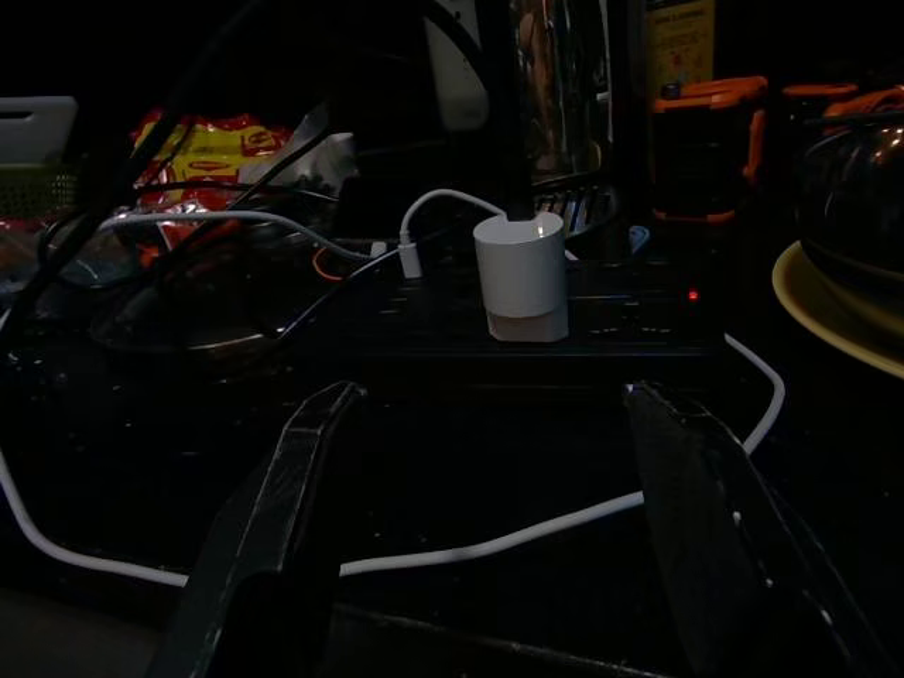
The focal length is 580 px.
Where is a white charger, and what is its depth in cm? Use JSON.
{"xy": [521, 278], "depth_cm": 21.6}
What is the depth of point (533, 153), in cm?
40.6
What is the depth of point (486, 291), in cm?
22.8
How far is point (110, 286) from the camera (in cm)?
43.9
